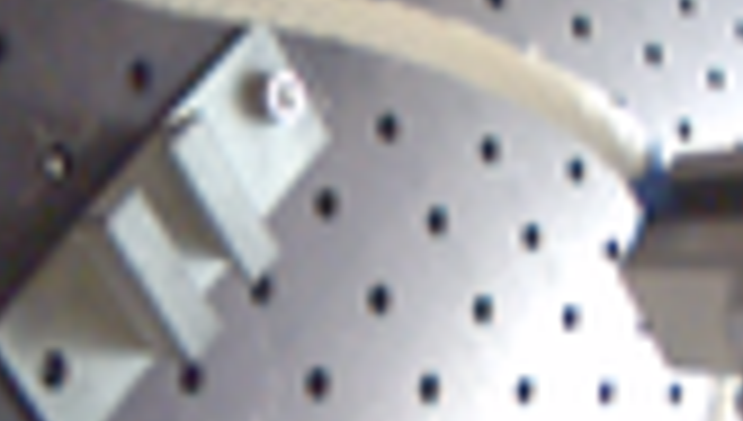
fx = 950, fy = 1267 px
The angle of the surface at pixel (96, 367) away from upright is 89°.
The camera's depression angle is 58°.
